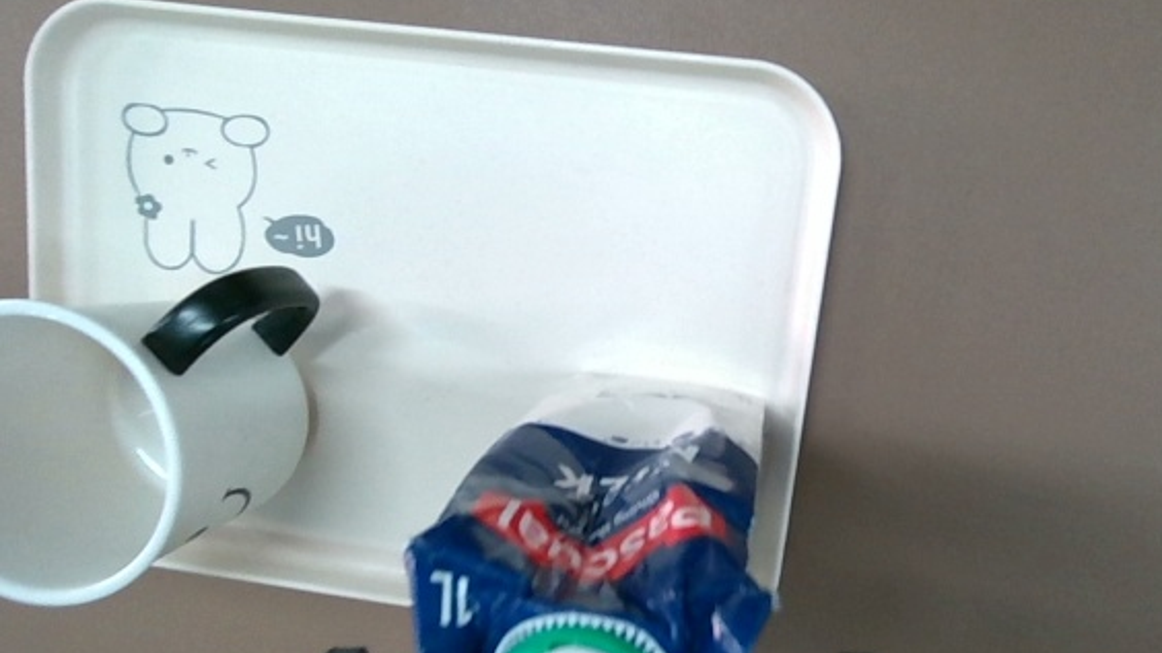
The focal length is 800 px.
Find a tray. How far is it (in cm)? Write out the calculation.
Location: (516, 217)
Edges: (385, 600), (442, 32)
Apparent size = sqrt((442 - 385)**2 + (600 - 32)**2) = 571 px
Real size ~ 22.5 cm
Distance = focal length * real size / apparent size = 800 * 22.5 / 571 = 31.5 cm
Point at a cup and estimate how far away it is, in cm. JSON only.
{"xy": [120, 462], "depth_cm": 29.5}
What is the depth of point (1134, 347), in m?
0.294
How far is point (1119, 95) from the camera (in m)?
0.281
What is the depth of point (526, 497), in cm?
14.4
